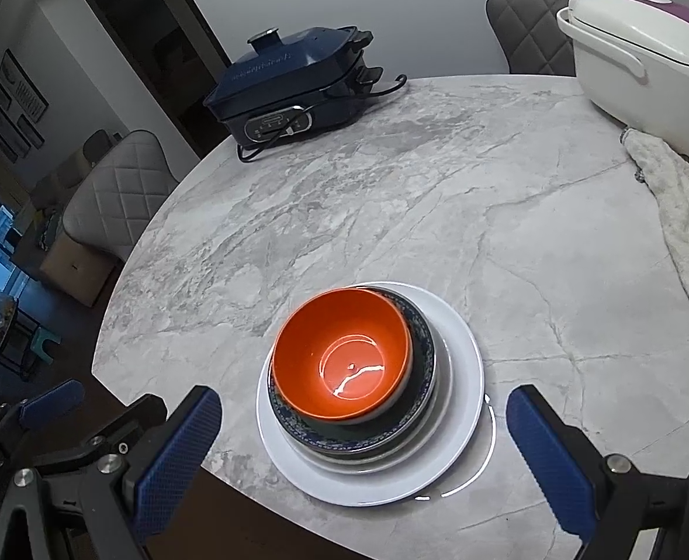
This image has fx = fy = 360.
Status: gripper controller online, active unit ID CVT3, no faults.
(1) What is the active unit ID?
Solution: The active unit ID is CVT3.
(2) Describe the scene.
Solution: A marble-patterned table with a curved edge holds a stack of dishes, a dark blue cooking appliance and a white container with a handle. Grey quilted chairs stand around it, and a darker room with framed pictures on the wall is visible to the left. Two blue-padded gripper fingers reach in from the bottom corners.
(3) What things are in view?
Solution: Stacked dishes, a blue appliance, a white container, a cloth, chairs, a table
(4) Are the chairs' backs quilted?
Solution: Yes, in a diamond pattern
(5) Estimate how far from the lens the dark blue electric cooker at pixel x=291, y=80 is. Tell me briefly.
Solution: Close to 55.1 centimetres.
